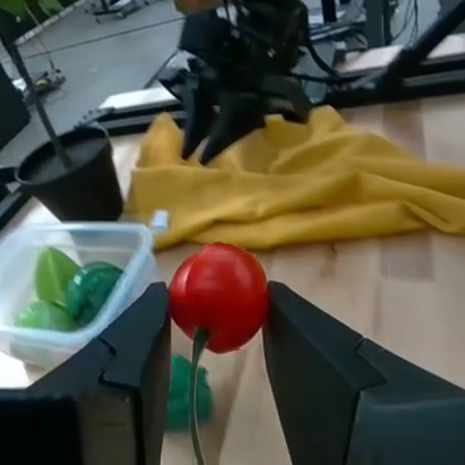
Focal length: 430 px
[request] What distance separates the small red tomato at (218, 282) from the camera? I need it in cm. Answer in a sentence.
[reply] The small red tomato at (218, 282) is at a depth of 9.3 centimeters.
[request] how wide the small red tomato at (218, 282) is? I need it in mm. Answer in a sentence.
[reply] A gripper closing on the small red tomato at (218, 282) needs an opening of about 22 millimeters.
